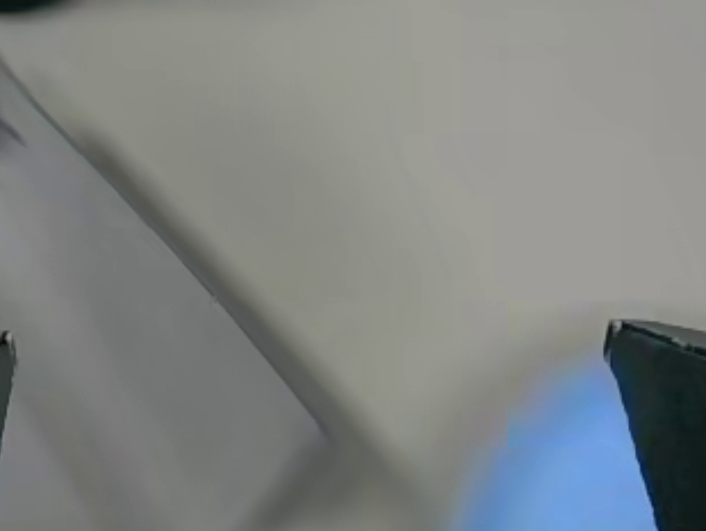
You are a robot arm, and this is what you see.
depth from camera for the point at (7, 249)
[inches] Roughly 9.3 inches.
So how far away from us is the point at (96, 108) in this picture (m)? Roughly 0.288 meters.
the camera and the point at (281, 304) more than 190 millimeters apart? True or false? True.
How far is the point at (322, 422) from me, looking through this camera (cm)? Roughly 23.3 centimeters.
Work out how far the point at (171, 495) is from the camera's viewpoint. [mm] Roughly 207 millimeters.
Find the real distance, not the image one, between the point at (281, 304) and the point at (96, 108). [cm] Roughly 9.5 centimeters.
